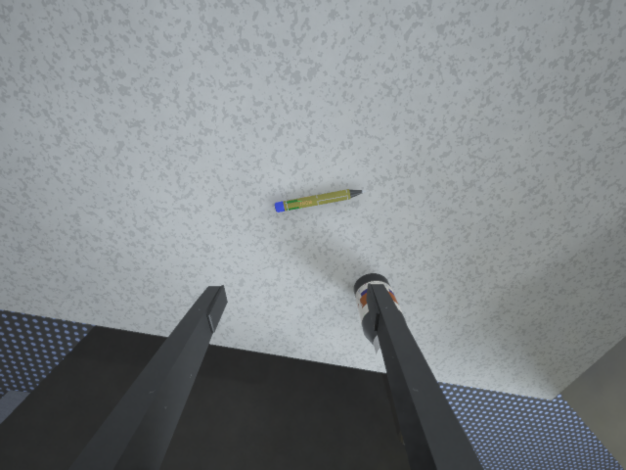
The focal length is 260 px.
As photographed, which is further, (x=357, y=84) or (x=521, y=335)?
(x=521, y=335)

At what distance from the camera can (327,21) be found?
192mm

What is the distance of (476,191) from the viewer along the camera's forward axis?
10.03 inches

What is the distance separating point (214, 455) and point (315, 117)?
580mm

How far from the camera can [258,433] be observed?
50.7cm

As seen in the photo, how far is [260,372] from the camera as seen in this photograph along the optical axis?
61.7 centimetres

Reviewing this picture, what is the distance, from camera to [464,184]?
251 mm

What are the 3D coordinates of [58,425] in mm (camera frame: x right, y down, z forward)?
(-439, 328, 441)

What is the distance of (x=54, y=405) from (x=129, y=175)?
51.7cm

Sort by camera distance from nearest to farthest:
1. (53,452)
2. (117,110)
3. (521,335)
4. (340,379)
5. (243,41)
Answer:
(243,41) → (117,110) → (521,335) → (53,452) → (340,379)

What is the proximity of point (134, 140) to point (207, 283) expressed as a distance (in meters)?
0.164

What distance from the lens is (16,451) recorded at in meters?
0.402

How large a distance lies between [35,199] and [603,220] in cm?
58.2

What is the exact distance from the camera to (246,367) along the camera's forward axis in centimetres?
61.9

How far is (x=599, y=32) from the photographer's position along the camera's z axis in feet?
0.648

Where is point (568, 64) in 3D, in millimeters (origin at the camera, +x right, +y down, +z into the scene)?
(206, -138, 207)
